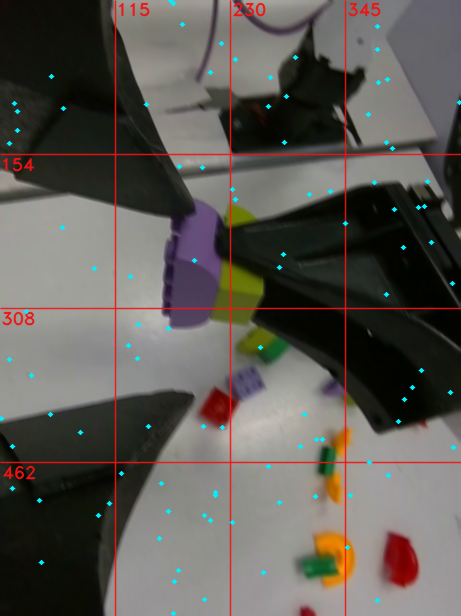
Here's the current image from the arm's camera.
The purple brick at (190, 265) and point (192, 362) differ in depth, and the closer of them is the purple brick at (190, 265).
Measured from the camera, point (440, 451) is 47.8 cm away.
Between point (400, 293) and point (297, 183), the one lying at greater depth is point (297, 183).
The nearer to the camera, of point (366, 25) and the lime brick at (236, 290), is the lime brick at (236, 290).
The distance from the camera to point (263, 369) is 44.3 cm.
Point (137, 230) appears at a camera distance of 45.0 cm.
